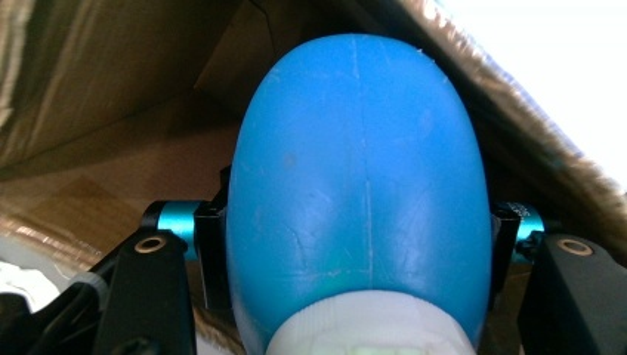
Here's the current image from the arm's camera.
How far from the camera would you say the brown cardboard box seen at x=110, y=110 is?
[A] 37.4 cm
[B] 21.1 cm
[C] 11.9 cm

C

